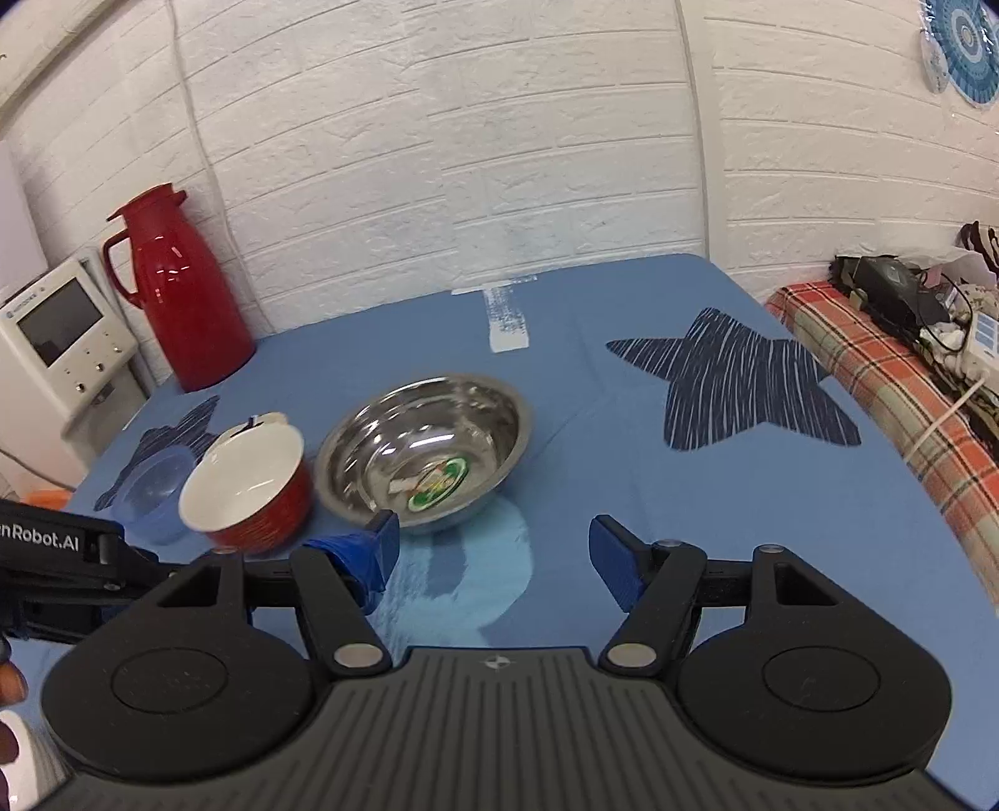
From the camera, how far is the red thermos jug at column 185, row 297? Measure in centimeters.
52.0
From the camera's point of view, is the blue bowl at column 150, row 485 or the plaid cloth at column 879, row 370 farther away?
plaid cloth
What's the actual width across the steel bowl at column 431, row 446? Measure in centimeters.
14.1
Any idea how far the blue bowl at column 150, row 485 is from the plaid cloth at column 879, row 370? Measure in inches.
32.0
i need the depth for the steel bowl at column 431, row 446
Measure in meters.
0.333
